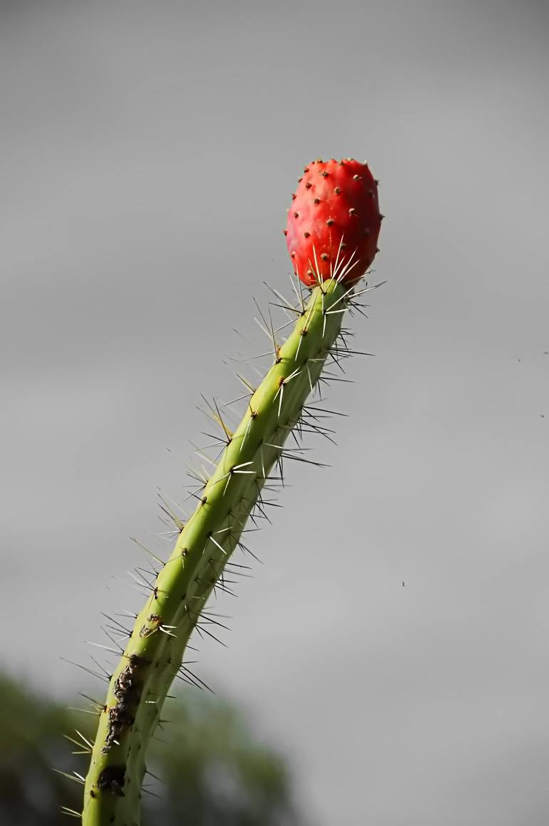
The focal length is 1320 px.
Tell me how far into the scene the cactus fruit crown seen at (333, 221) sits, measured from the camera. Answer in millimeters.
687 mm
please estimate depth for the point at (333, 245)
Answer in millimeters.
693 mm
Depth of the point at (176, 616) from the viewer in millimeters?
639 mm
What's the as-the-crow-flies distance from the point at (176, 616) to the cactus fruit crown seen at (333, 221) in millimeters?
218 mm
camera to the point at (231, 492) distance pls
Answer in millimeters.
645 mm
What is the depth value of the point at (274, 390) in millimeters?
655 mm
